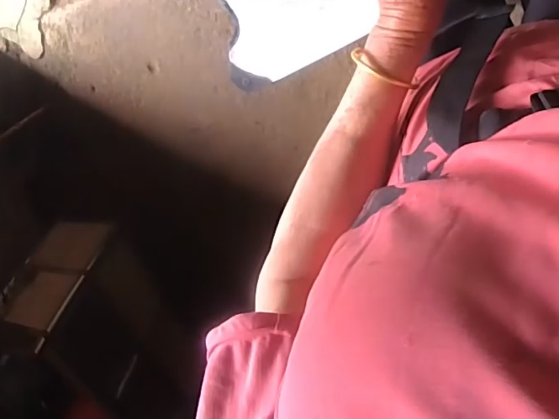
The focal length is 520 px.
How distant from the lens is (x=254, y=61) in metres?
0.499

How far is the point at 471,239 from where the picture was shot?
0.632 feet

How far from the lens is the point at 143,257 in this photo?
1741 mm

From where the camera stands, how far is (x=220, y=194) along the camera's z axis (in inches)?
63.62

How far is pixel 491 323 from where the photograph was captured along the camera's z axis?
0.161m

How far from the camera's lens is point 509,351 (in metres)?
0.151

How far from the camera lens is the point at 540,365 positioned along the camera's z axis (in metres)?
0.143
